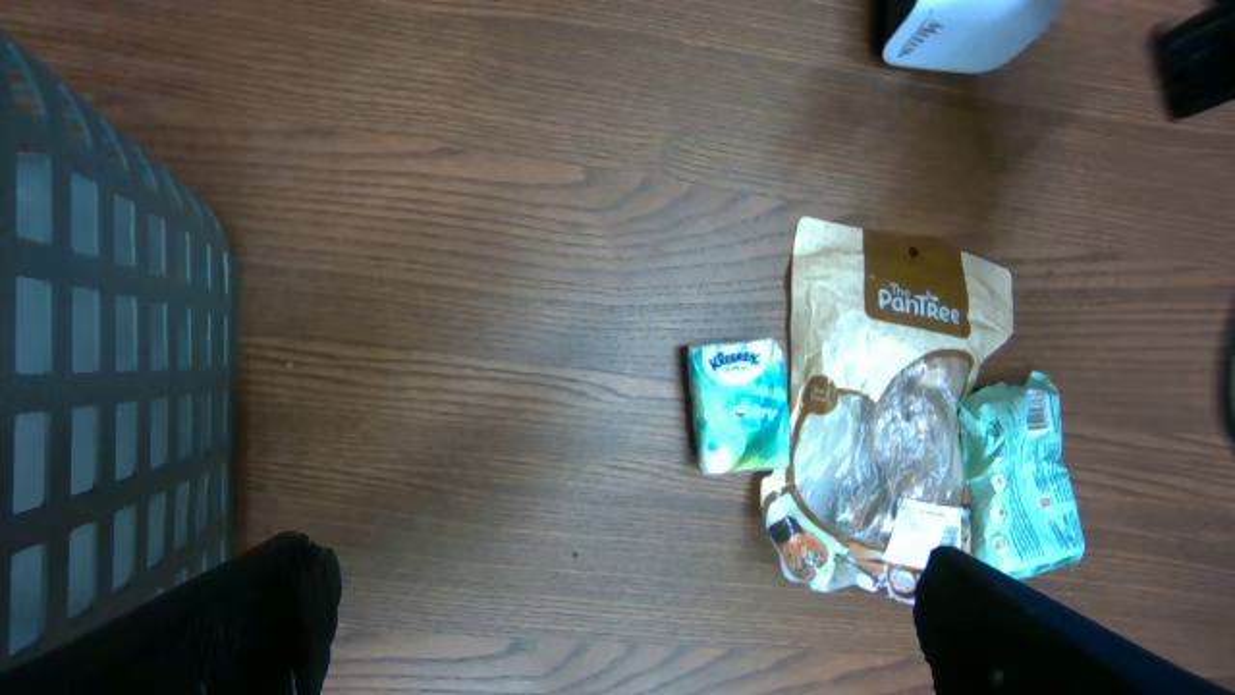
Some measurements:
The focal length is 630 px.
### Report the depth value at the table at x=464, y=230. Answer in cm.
37.0 cm from the camera.

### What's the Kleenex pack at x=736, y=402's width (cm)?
Around 5.6 cm across.

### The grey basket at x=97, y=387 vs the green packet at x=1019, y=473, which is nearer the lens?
Pretty sure it's the grey basket.

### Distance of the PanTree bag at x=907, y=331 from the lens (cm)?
About 37.6 cm from the camera.

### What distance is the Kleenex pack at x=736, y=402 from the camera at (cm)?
36.0 cm from the camera.

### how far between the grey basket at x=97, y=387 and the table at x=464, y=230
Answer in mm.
Best guess: 209 mm.

